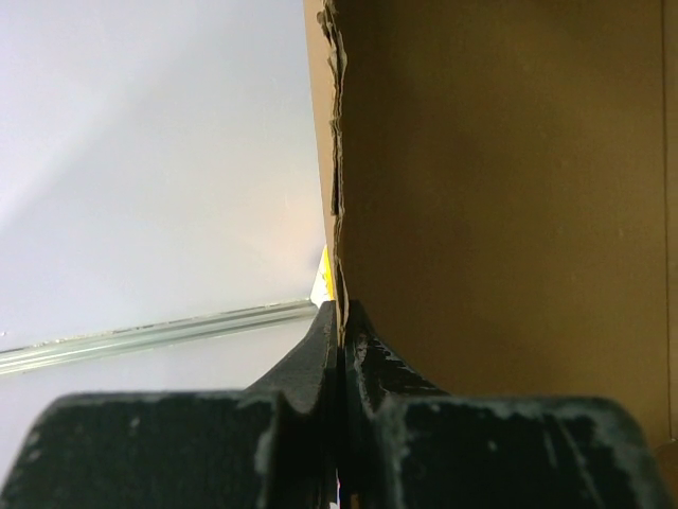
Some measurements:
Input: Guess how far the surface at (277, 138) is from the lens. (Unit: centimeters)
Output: 59.7 cm from the camera.
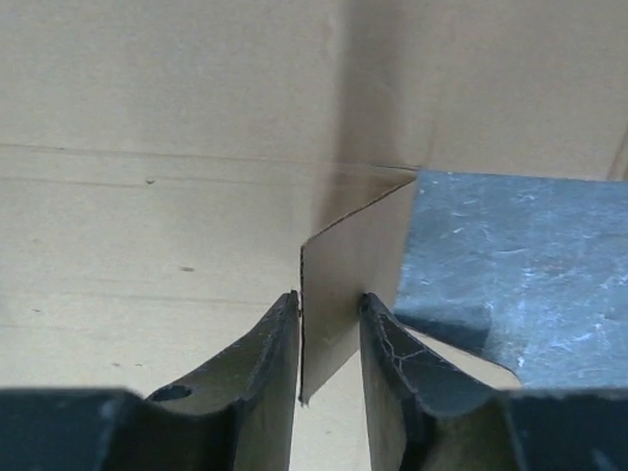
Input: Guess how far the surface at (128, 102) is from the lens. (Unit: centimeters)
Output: 14.0 cm from the camera.
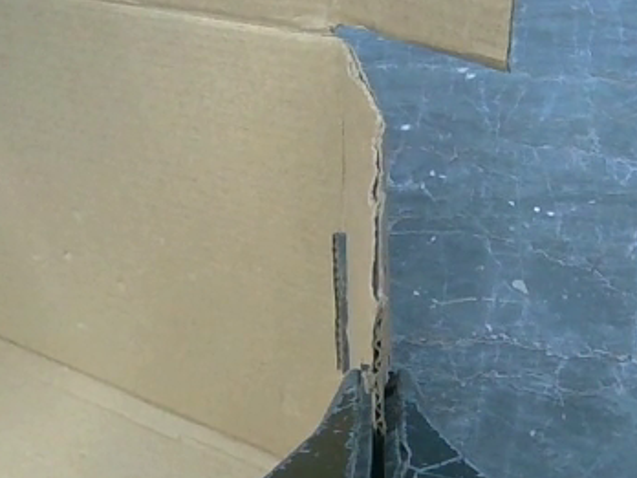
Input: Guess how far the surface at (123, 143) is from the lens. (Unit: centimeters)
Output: 26.3 cm from the camera.
